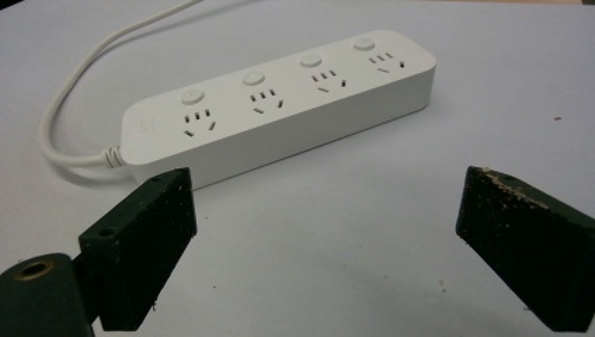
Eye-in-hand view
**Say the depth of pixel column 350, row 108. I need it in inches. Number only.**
7.4

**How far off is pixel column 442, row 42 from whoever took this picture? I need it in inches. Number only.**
10.7

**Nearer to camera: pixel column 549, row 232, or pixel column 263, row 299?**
pixel column 549, row 232

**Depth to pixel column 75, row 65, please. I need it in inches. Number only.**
13.0

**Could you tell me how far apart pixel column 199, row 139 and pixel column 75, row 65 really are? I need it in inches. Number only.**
10.4

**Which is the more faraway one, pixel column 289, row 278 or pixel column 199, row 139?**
pixel column 199, row 139

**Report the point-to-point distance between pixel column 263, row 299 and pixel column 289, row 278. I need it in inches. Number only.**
0.6

